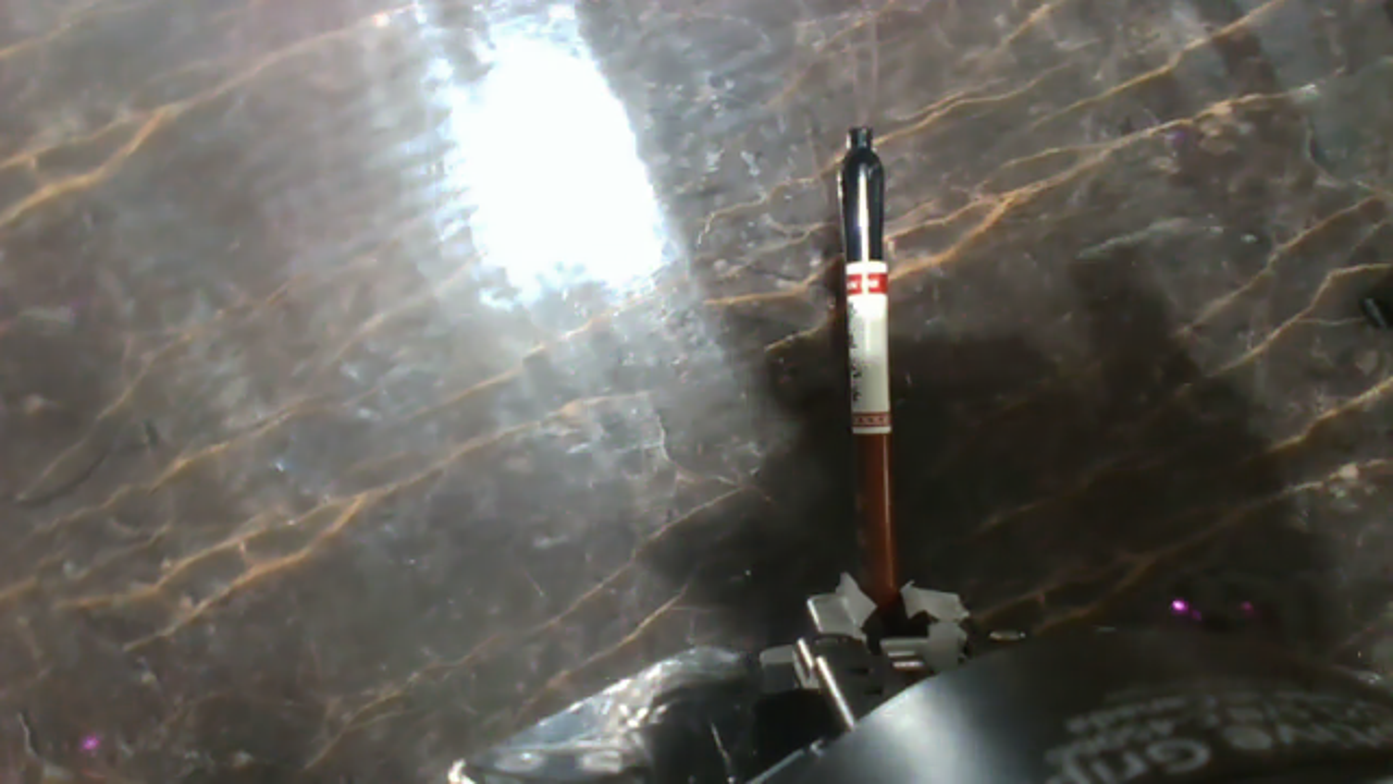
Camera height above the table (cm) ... 36
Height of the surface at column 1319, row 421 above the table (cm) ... 0
